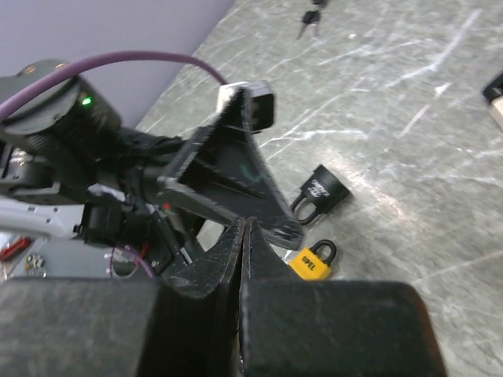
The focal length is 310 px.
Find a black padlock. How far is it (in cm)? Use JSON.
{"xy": [322, 190], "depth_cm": 42.4}
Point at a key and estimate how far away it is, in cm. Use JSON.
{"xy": [311, 16], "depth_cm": 56.1}
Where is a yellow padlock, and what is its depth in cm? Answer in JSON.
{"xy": [308, 265], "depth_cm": 40.3}
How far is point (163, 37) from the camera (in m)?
0.692
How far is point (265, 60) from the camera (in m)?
0.593
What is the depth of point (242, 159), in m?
0.204
